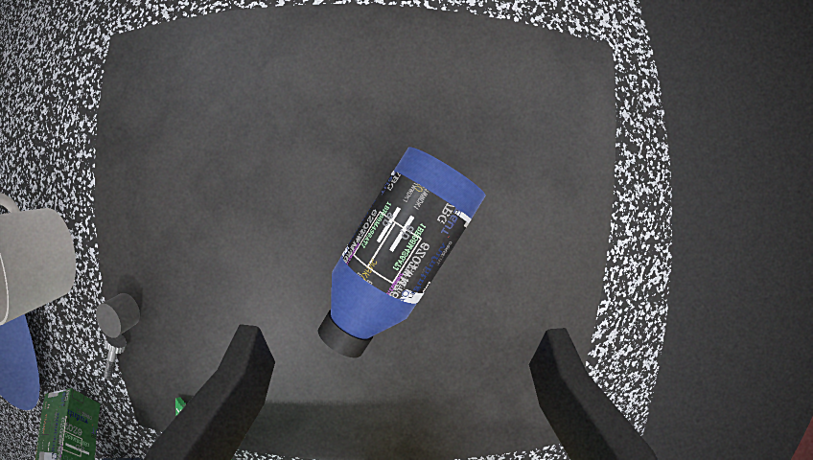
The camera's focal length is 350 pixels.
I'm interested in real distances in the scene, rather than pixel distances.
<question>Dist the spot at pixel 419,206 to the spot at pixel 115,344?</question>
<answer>around 25.5 centimeters</answer>
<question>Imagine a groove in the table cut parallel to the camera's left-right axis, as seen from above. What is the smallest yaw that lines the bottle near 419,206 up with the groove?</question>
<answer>around 58 deg</answer>
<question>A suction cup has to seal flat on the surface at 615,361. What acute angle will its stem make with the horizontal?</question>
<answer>around 90 deg</answer>
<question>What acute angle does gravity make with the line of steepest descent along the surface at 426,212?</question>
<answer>around 85 deg</answer>
